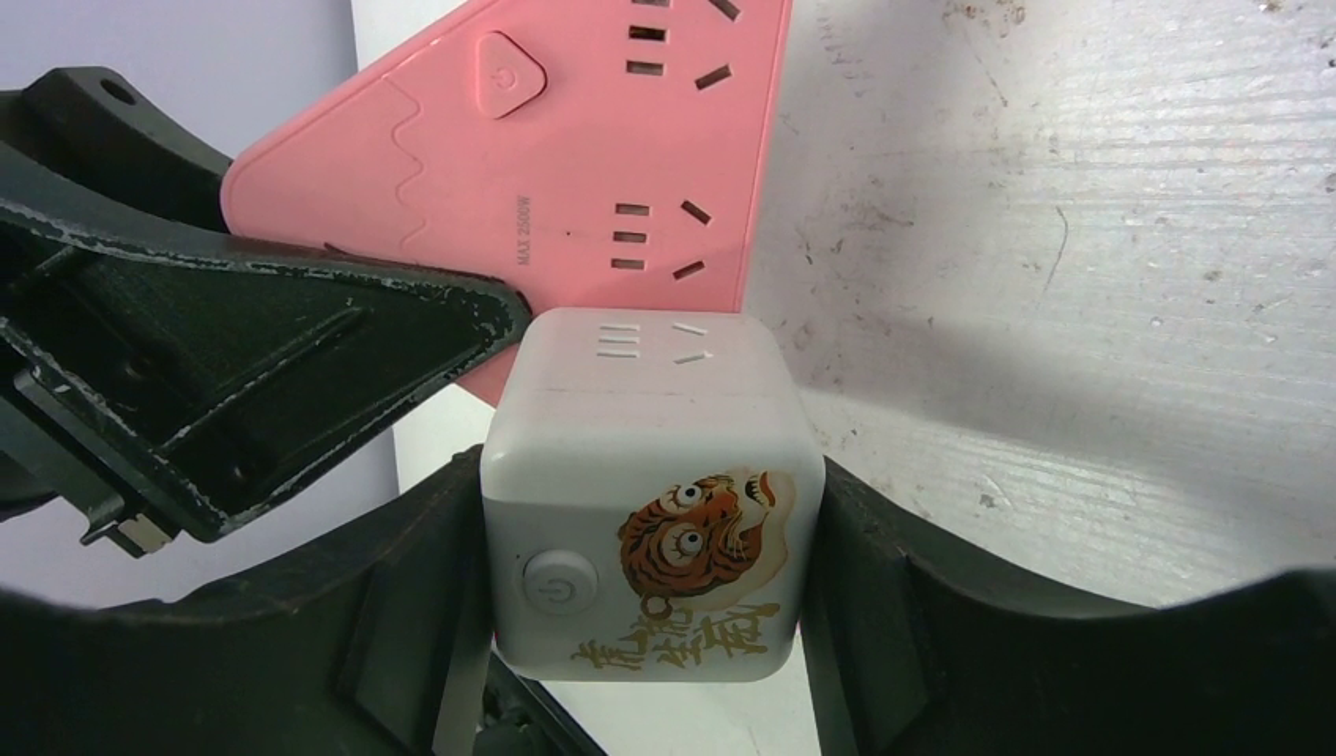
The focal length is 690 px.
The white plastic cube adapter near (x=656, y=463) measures 5.4 cm across.
